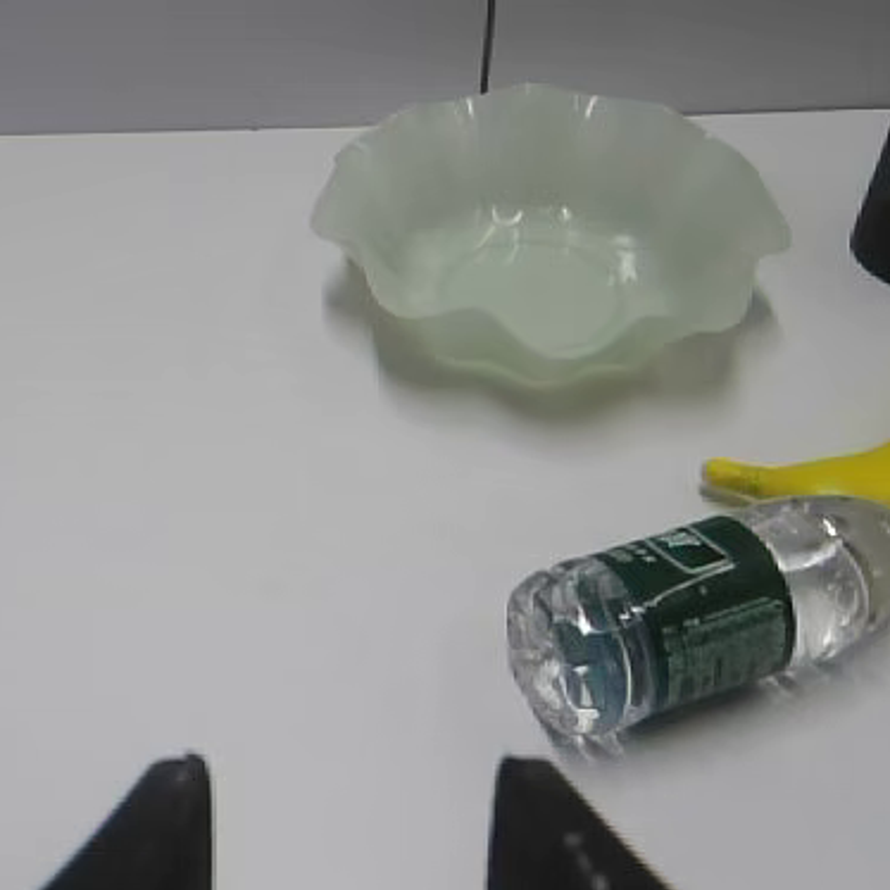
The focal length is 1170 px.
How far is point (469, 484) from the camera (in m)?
0.494
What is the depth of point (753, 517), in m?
0.399
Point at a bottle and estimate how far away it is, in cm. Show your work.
Position in the image: (641, 629)
Edges: (722, 514), (774, 672)
Size in pixels = √((774 − 722)² + (672 − 514)²) = 166 px
Real size ≈ 5.5 cm
Distance = focal length × real size / size in pixels = 1170 × 5.5 / 166 = 38.8 cm
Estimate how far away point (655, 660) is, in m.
0.364
